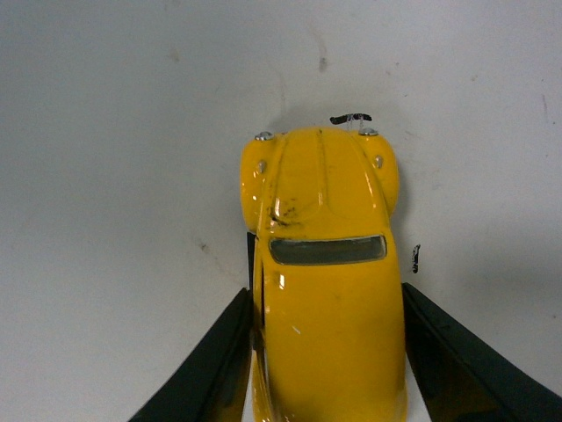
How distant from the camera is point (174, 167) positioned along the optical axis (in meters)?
0.12

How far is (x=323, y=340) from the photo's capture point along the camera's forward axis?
8.3cm

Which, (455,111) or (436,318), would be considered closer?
(436,318)

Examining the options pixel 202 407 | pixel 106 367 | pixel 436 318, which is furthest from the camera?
pixel 106 367

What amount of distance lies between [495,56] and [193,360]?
0.15m

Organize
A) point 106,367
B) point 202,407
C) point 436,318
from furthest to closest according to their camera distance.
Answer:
point 106,367
point 436,318
point 202,407

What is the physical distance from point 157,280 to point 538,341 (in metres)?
0.14

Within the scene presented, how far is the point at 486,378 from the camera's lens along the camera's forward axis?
0.07 meters

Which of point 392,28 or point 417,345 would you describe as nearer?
point 417,345

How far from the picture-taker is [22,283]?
11.6 cm

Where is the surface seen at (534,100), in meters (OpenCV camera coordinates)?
(0.097, -0.044, 0.132)

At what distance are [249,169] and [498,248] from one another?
95mm

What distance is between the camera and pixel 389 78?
12.9 cm

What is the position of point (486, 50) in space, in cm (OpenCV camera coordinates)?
(7.9, -6.4, 13.4)

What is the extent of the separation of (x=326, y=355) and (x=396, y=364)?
0.02m

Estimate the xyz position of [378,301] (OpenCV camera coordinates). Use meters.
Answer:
(0.024, 0.021, 0.086)

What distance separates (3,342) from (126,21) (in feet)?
0.39

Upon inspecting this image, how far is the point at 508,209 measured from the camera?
0.13 m

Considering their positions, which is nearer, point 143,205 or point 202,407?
point 202,407

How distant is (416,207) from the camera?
4.94 inches

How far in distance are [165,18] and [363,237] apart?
0.11m

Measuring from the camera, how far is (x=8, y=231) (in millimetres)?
117

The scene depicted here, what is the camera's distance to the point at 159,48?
0.409ft
